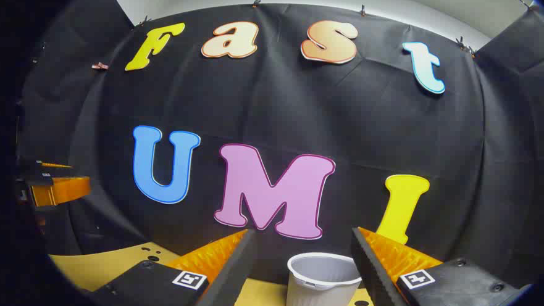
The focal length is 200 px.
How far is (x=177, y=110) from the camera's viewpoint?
583 mm

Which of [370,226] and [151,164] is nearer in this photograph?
[370,226]

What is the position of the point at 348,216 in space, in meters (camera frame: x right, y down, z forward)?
(0.212, 0.211, 0.505)

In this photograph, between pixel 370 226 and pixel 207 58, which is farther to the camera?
pixel 207 58

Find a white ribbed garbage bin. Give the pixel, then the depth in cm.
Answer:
(322, 287), 31.9 cm

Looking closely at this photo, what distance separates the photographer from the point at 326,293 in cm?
31.1

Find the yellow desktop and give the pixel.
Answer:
(92, 267)

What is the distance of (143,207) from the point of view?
61.0 cm

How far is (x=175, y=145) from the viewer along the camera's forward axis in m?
0.575

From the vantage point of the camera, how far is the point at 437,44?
472 millimetres

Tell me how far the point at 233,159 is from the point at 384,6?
973 millimetres

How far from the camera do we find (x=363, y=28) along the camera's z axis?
520mm

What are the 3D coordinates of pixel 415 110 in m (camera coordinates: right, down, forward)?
(0.443, -0.152, 0.484)

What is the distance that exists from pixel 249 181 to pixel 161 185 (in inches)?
12.75

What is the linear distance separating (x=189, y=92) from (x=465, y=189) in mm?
1044

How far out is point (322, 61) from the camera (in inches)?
20.82

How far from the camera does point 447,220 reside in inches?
17.55

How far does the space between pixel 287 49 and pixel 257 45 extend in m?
0.105
